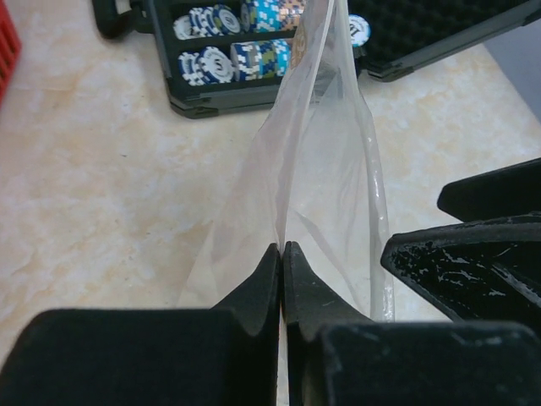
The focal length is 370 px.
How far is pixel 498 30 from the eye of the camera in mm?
367

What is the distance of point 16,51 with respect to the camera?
36.1 cm

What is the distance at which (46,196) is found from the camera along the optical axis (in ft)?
1.154

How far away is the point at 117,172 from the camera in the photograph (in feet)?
1.218

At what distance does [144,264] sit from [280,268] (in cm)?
27.2

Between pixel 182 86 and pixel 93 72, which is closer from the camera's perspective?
pixel 182 86

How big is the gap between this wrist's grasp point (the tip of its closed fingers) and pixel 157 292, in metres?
0.242

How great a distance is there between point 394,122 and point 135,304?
1.197 ft

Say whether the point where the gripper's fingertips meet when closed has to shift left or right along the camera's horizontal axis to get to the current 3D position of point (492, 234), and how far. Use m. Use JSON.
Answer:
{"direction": "right", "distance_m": 0.052}

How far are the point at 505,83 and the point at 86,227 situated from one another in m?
0.584

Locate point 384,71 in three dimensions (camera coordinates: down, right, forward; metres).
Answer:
(-0.146, 0.127, 0.400)

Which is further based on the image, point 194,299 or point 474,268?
point 194,299

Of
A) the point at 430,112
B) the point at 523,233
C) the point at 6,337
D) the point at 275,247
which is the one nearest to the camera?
the point at 523,233

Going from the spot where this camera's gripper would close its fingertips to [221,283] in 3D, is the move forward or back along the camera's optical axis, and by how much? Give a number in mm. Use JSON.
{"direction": "forward", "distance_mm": 217}

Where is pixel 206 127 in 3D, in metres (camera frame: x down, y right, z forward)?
(-0.083, -0.069, 0.403)

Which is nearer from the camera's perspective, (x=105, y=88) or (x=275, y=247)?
(x=275, y=247)

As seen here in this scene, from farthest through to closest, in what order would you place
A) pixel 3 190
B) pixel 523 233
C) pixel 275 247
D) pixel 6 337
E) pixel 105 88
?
pixel 105 88 > pixel 3 190 > pixel 6 337 > pixel 275 247 > pixel 523 233

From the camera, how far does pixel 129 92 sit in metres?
0.394

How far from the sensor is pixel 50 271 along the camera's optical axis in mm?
337

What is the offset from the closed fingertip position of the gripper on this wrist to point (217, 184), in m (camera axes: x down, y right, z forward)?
(-0.039, -0.062, 0.241)

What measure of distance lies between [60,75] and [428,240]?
1.336ft

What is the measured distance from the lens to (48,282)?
0.335 meters

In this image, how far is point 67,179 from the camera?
1.180ft

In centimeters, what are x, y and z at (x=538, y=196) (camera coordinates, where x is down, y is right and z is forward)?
(-0.2, 10.0, 13.1)

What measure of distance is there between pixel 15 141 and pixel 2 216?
73 mm

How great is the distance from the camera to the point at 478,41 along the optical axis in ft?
1.251

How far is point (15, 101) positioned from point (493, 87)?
1.959 ft
